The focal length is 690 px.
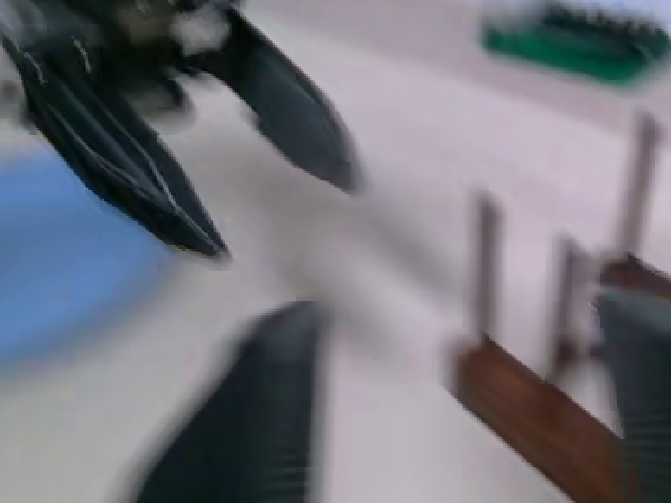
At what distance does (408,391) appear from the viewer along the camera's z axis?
0.924 ft

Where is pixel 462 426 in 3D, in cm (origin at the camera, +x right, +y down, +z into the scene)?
(5.1, 6.9, 26.4)

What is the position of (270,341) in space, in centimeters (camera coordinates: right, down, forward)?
(-0.8, 1.2, 8.8)

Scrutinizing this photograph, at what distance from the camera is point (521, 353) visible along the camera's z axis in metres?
0.29

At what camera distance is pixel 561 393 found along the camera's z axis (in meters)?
0.26

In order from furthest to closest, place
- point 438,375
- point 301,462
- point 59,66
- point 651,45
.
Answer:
point 651,45
point 438,375
point 59,66
point 301,462

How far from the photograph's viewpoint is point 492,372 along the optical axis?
0.876 ft

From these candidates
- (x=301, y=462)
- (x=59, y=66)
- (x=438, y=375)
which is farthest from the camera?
(x=438, y=375)

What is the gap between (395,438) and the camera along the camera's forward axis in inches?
10.32

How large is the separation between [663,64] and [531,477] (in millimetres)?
471

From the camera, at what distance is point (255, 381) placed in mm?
80

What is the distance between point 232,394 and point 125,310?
27.7 centimetres

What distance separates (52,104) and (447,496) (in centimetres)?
18.0

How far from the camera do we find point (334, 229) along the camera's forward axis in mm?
386

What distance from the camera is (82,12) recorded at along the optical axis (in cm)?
20.6

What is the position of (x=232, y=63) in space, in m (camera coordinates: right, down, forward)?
(-0.036, -0.067, 0.246)

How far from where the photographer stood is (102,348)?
12.56 inches

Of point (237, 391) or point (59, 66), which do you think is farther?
point (59, 66)

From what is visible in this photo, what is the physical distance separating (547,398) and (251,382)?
0.20 metres

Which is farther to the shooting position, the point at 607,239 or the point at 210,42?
the point at 607,239

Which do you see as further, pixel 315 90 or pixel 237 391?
pixel 315 90

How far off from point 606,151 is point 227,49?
298mm
